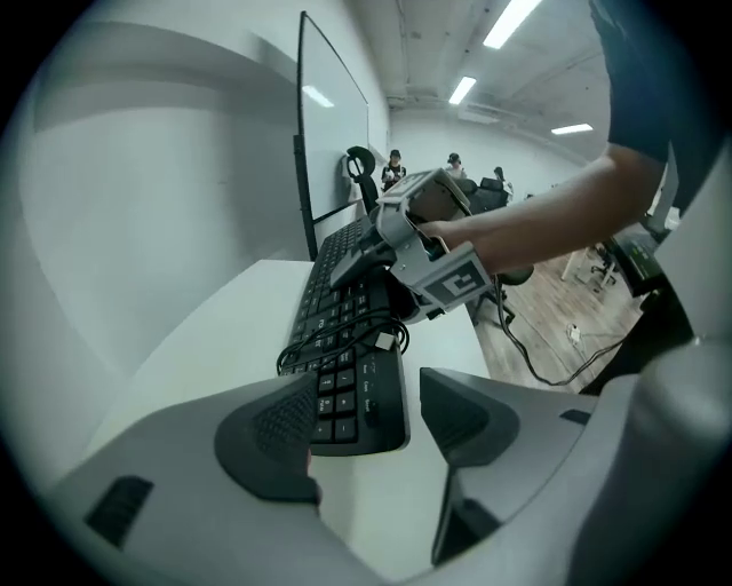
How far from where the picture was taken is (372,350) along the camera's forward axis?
0.144 m

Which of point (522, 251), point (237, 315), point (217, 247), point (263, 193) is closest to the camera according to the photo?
point (522, 251)

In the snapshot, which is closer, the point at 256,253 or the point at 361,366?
the point at 361,366

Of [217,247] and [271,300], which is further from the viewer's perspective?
[217,247]

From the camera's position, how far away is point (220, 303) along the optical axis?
1.105ft

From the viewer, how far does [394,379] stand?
0.394ft

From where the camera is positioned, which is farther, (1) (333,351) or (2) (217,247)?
(2) (217,247)

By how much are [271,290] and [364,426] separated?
37.3cm

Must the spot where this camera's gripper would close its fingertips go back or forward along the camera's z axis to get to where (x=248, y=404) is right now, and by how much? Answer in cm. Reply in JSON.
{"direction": "back", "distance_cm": 6.6}

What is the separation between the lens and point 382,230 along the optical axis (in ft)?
0.534

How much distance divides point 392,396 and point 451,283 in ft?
0.318

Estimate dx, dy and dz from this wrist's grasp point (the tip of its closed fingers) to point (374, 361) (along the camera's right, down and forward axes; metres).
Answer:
(-0.004, 0.007, 0.027)

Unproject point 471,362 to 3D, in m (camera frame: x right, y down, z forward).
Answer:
(0.160, 0.115, 0.236)

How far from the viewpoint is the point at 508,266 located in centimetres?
12.7

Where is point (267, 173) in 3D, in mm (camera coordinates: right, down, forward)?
(-488, -554, 665)

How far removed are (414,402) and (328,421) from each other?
0.127 m

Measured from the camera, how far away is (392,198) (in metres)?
0.178

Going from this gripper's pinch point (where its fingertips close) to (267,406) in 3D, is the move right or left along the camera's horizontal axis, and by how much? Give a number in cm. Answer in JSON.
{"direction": "left", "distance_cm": 4.3}

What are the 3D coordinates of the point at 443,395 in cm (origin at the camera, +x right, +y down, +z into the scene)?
(3.3, 4.8, 6.7)

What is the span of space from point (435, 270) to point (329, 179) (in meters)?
0.829

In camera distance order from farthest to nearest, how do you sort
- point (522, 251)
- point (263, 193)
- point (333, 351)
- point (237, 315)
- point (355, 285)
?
point (263, 193) > point (237, 315) > point (355, 285) > point (333, 351) > point (522, 251)

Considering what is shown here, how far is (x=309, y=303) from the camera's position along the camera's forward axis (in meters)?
0.242

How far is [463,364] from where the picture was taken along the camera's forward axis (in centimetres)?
23.4

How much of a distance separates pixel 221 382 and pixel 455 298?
33.1cm

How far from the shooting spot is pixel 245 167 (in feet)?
1.779

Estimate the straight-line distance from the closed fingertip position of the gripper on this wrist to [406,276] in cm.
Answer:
7.5

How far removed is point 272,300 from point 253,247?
49.9 cm
